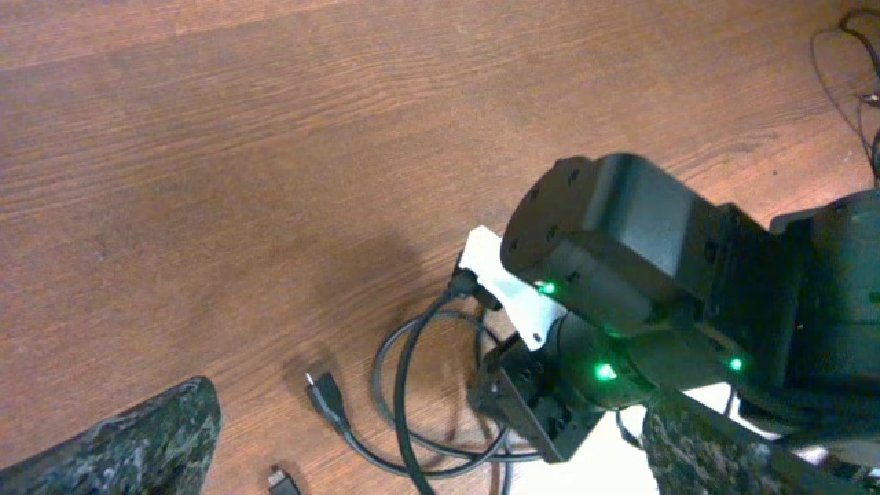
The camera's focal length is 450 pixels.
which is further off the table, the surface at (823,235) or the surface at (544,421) The surface at (823,235) is higher.
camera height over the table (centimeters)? It's 34.3 cm up.
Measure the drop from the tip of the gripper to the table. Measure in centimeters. The drop is 24.7 cm.
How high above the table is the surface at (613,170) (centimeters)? Its height is 22.2 cm.
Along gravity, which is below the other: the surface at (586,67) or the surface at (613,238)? It's the surface at (586,67).
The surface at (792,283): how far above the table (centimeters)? Its height is 22.7 cm.
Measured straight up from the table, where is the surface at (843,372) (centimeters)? Its height is 24.8 cm.
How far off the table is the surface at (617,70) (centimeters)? Its height is 0.0 cm.
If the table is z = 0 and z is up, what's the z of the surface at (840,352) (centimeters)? Its height is 24.7 cm.
